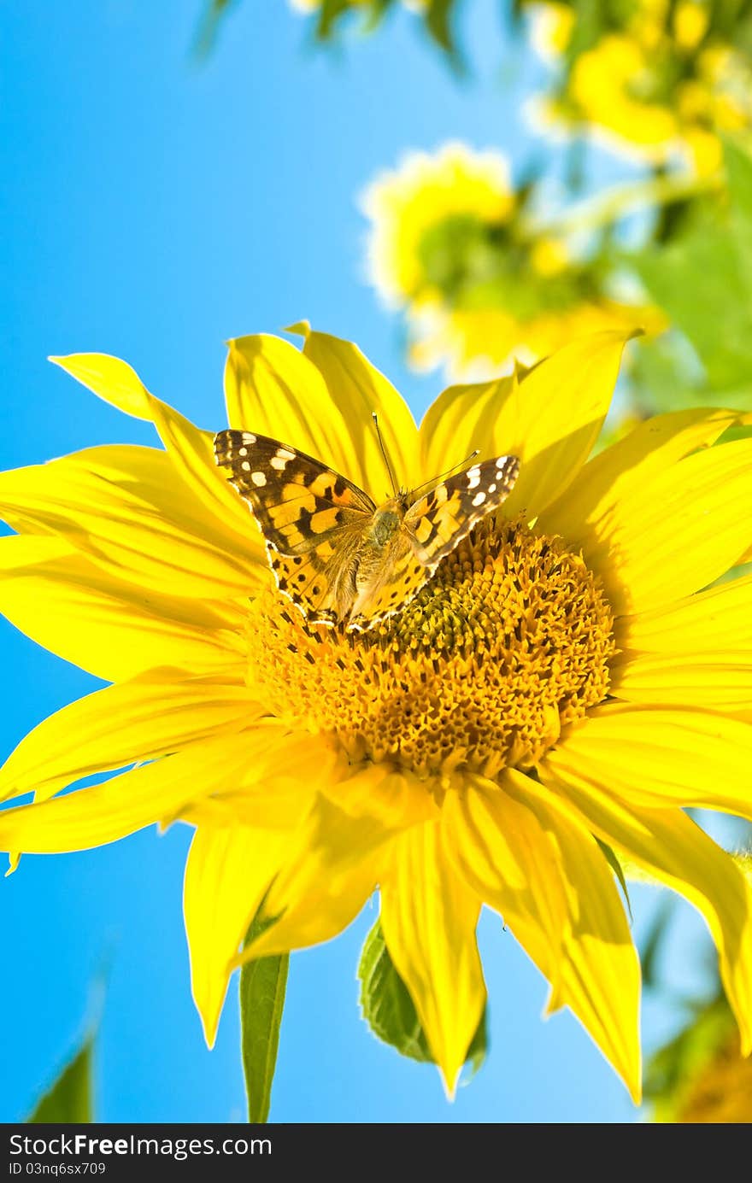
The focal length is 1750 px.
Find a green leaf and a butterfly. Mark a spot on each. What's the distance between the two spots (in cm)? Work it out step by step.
Green leaf: at (260, 1025), depth ≈ 25.6 cm
Butterfly: at (352, 528), depth ≈ 31.7 cm
Offset across the image ≈ 7.6 cm
Depth offset = 31.7 − 25.6 = 6.1 cm
Total distance = √(offset across the image² + depth offset²) = √(7.6² + 6.1²) = 9.7 cm
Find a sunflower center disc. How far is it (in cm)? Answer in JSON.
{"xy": [448, 661], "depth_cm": 28.9}
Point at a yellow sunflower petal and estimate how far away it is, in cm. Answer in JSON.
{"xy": [553, 904], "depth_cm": 26.0}
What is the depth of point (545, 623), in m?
0.296
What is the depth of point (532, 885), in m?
0.262
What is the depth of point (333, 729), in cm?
28.6
